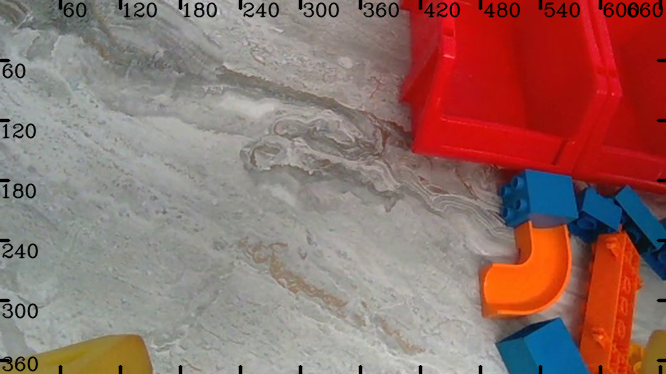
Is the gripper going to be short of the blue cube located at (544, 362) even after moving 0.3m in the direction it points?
Nope
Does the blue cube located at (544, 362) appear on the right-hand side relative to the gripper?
Yep
